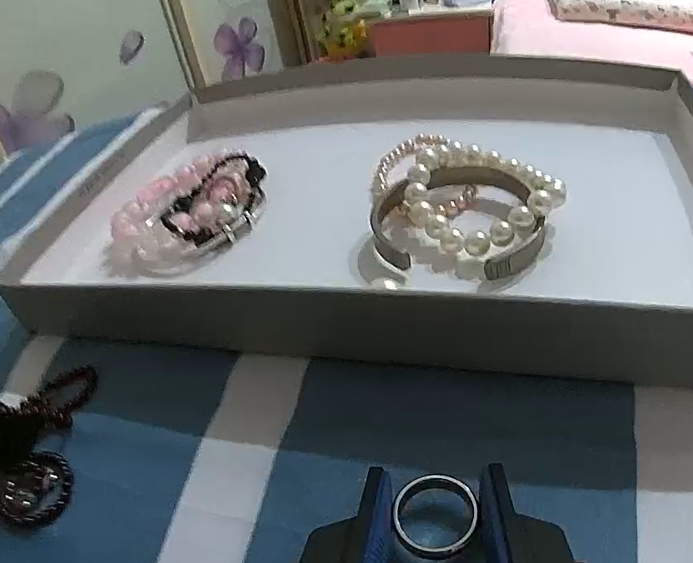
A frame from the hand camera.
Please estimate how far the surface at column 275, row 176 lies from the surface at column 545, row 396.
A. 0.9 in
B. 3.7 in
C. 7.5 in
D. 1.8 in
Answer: C.
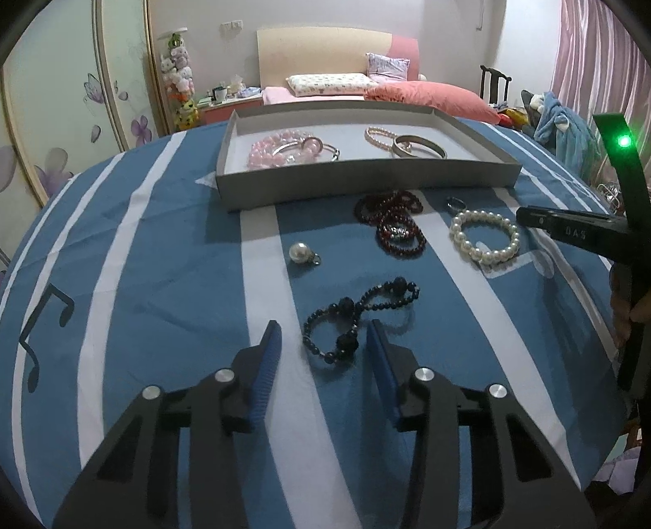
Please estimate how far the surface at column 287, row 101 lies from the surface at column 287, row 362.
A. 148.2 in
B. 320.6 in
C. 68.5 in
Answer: C.
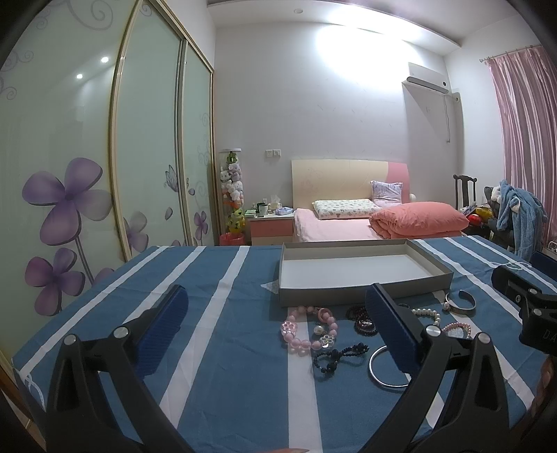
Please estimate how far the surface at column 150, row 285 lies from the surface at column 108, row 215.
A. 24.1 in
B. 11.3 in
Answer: A.
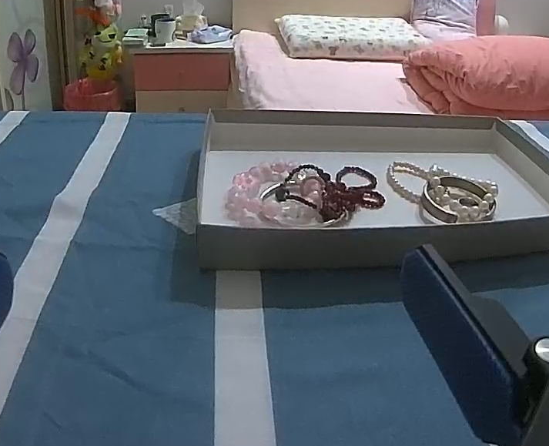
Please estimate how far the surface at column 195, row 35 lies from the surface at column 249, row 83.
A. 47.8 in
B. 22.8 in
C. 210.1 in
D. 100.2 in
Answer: B.
